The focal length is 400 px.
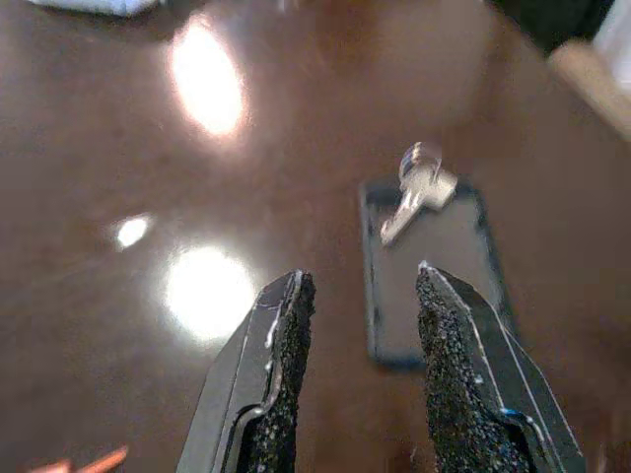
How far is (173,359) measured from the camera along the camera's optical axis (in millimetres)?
179

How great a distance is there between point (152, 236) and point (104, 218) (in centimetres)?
3.6

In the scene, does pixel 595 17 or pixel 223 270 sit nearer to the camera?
pixel 223 270

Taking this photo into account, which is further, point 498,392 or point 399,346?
point 399,346

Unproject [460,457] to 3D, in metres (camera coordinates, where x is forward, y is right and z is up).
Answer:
(0.073, 0.026, -0.040)

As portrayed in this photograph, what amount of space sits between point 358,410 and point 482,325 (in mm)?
97

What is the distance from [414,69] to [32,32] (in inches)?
13.51

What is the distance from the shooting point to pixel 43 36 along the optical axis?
13.85 inches

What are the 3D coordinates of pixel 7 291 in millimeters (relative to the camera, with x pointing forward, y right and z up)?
(206, -162, -28)

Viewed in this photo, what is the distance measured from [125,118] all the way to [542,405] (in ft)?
0.972

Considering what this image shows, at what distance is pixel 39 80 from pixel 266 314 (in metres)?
0.343

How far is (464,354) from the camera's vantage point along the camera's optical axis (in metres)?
0.075

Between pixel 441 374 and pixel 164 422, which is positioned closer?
pixel 441 374

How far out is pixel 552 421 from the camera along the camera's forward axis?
0.205 feet

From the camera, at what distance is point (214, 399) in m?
0.068

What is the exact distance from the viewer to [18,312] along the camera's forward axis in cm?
19.8

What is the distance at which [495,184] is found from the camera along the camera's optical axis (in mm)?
220

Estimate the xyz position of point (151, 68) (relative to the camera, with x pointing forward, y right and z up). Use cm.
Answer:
(31.2, -13.2, 13.4)

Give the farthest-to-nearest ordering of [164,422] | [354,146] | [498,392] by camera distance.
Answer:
[354,146] → [164,422] → [498,392]

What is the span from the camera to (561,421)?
6.3 centimetres

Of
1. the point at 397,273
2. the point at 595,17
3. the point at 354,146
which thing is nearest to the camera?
the point at 397,273

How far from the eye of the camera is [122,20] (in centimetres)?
35.8

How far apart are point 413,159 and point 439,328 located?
0.534 feet
